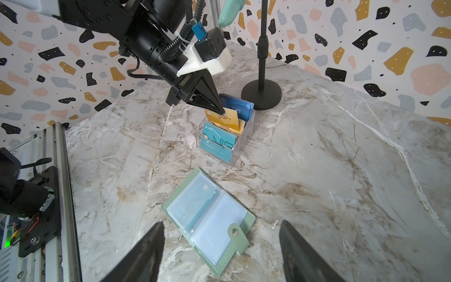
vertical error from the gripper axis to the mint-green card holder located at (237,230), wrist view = down: 0.148 metres
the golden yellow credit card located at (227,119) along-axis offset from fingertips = 0.260 metres
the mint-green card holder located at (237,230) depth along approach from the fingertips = 0.102 metres
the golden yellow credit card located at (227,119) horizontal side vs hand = right
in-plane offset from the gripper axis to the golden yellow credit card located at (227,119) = right: 0.016 metres, then down: 0.031 metres
